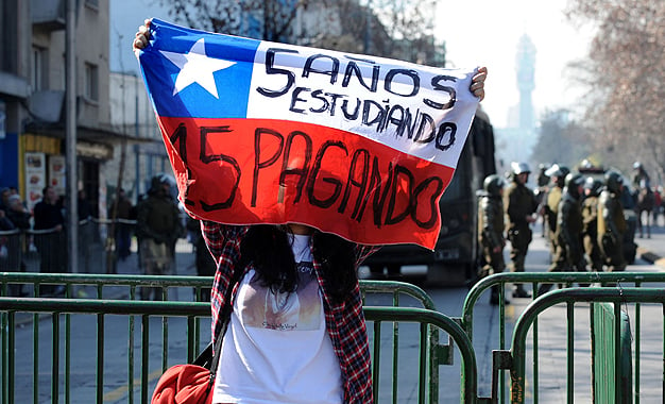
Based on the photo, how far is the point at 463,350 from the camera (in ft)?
13.3

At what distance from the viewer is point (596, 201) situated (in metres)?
16.3

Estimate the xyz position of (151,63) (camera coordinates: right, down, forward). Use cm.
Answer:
(-65, -50, 372)

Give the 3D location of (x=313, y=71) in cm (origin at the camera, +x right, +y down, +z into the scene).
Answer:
(-7, -48, 379)

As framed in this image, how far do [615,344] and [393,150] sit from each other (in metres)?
1.44

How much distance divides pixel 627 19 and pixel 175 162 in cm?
3414

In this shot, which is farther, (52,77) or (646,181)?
(646,181)

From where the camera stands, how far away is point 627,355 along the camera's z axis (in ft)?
14.0

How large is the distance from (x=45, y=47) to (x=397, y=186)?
76.9 ft

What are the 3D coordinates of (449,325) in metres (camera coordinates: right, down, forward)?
(0.46, 0.49, 4.07)

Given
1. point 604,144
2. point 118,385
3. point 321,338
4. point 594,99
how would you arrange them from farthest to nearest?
1. point 604,144
2. point 594,99
3. point 118,385
4. point 321,338

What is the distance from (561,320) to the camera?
40.5 ft

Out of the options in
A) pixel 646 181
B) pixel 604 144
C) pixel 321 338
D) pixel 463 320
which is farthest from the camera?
pixel 604 144

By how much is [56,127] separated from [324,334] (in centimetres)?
2122

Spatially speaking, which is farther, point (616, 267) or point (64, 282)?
point (616, 267)

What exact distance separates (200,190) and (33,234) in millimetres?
12204

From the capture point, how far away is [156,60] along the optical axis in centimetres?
373

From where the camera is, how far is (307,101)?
372cm

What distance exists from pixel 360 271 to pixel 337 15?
27.2 metres

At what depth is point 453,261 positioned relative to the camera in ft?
55.8

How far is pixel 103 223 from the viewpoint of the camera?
18.7 metres

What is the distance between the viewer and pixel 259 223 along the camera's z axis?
11.4ft

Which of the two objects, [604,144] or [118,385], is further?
[604,144]
